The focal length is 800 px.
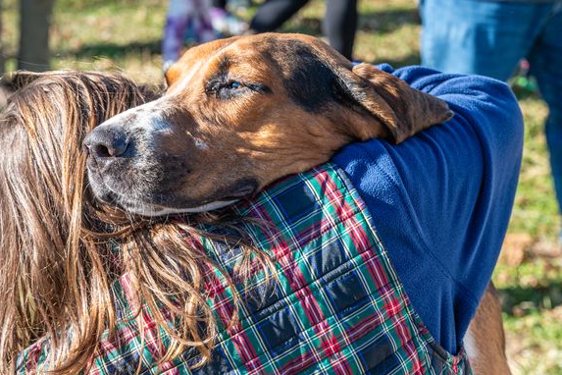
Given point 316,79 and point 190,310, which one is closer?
point 190,310

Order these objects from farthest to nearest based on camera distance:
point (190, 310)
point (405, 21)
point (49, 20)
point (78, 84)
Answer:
point (405, 21)
point (49, 20)
point (78, 84)
point (190, 310)

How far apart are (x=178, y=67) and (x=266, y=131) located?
1.59 feet

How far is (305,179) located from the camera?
6.33 ft

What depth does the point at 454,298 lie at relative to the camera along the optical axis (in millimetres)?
2097

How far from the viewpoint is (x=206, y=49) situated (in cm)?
250

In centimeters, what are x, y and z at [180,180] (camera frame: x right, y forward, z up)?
(-26, 204, 2)

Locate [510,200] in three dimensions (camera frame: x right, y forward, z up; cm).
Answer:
(67, 236, -4)

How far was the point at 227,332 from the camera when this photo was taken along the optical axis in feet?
5.99

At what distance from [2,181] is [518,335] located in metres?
2.99

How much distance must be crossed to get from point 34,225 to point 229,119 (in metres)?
0.60

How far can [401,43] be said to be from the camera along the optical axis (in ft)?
27.4

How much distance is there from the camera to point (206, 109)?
225 cm

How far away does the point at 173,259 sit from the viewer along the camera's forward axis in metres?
1.85

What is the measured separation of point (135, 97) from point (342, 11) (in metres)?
3.66

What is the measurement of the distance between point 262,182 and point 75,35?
25.2 ft

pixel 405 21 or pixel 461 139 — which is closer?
pixel 461 139

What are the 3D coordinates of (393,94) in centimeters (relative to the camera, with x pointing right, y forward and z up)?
(32, 227, 26)

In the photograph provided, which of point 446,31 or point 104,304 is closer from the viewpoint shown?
point 104,304

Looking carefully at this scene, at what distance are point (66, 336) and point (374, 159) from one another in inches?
33.4

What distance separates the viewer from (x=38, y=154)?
2.01 meters

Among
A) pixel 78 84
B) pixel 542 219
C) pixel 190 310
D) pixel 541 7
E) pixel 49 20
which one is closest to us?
pixel 190 310

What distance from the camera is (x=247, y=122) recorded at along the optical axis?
7.27 ft
